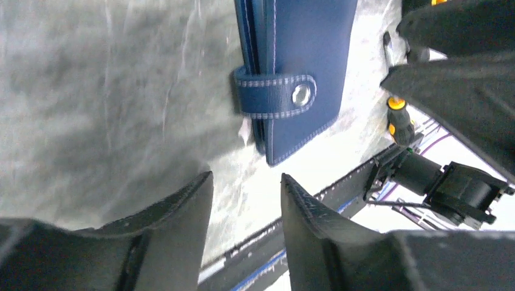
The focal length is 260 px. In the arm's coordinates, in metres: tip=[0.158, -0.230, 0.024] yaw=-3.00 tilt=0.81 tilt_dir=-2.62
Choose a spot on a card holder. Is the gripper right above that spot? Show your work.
Card holder: at (294, 30)
Where the gripper would land: (226, 163)
Offset right in the image ≈ 0.034 m
Offset up in the image ≈ 0.074 m
Image right, in the arm's axes = (cos(yaw), sin(yaw)) = (cos(-3.00), sin(-3.00)) = (-0.990, -0.141)
Image up, in the arm's axes = (-sin(yaw), cos(yaw)) = (0.141, -0.990)
Move = offset right × image right + offset up × image up = 0.034 × (-0.990, -0.141) + 0.074 × (0.141, -0.990) = (-0.023, -0.078) m
Target = tip + move = (0.158, -0.230) + (-0.023, -0.078) = (0.135, -0.308) m
Distance to move = √((-0.023)² + (-0.078)²) = 0.081 m
Lined up (within 0.02 m)? 0.081 ≥ 0.02, so no
